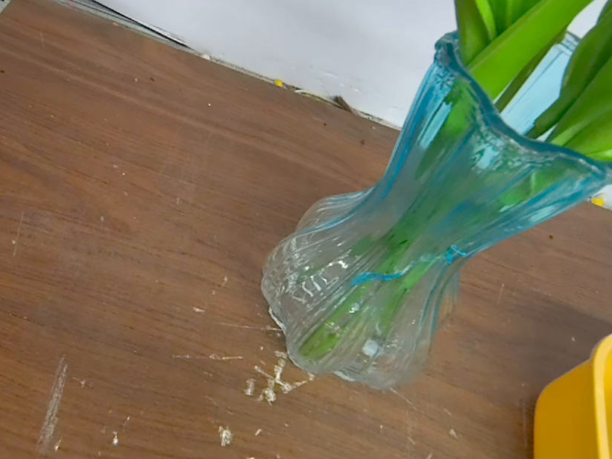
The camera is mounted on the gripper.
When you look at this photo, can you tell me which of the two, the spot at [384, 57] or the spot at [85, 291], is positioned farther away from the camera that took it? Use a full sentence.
In this photo, of the spot at [384, 57] and the spot at [85, 291], the more distant one is the spot at [384, 57].
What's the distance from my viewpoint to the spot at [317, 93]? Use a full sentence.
Measured from the camera, the spot at [317, 93] is 52.2 cm away.
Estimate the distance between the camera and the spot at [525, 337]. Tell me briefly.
The depth at the spot at [525, 337] is 43.1 cm.
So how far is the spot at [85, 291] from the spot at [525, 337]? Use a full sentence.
The distance separating the spot at [85, 291] and the spot at [525, 337] is roughly 32.9 cm.
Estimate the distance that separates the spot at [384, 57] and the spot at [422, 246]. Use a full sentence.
The real-world distance between the spot at [384, 57] and the spot at [422, 246] is approximately 27.9 cm.
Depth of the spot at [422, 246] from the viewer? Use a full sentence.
The spot at [422, 246] lies at roughly 26.4 cm from the camera.
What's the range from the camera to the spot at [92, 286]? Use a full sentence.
Along the camera's viewing axis, the spot at [92, 286] is 30.8 cm out.
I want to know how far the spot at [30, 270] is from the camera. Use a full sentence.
The range from the camera to the spot at [30, 270] is 29.5 cm.
